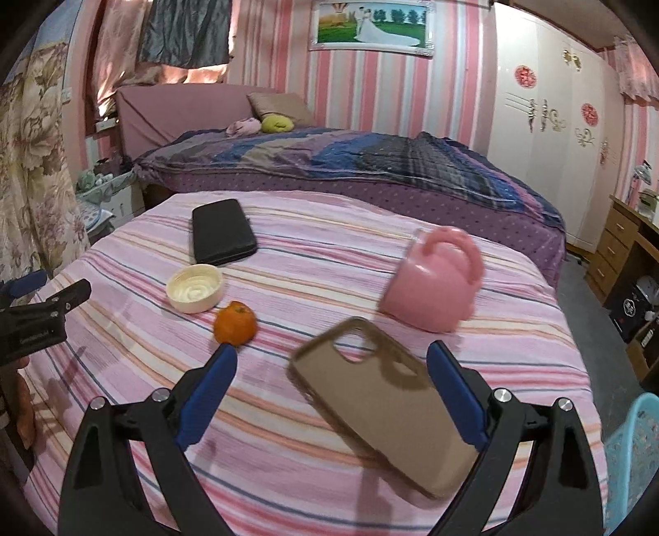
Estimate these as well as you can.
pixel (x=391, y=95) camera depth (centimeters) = 212.8
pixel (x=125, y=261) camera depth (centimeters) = 26.4
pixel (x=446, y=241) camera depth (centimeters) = 16.1
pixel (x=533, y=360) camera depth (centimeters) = 16.4
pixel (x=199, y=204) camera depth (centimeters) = 41.4
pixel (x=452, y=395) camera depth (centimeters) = 8.0
